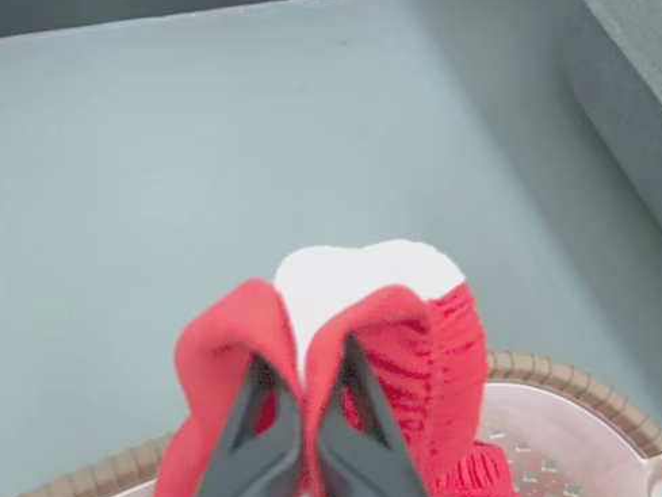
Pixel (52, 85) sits 444 mm from the camera.
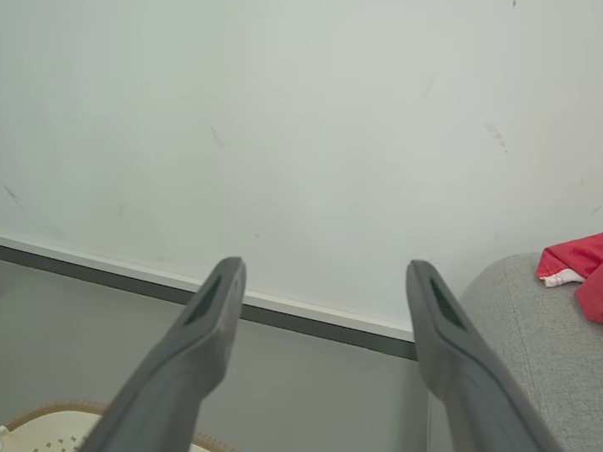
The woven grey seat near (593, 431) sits 243 mm from the camera.
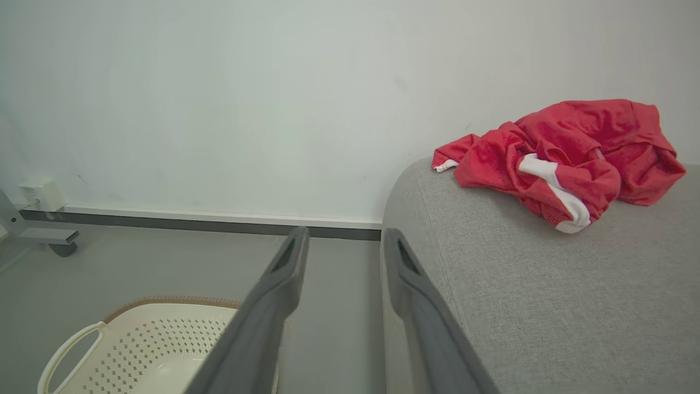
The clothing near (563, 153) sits 301 mm from the camera.
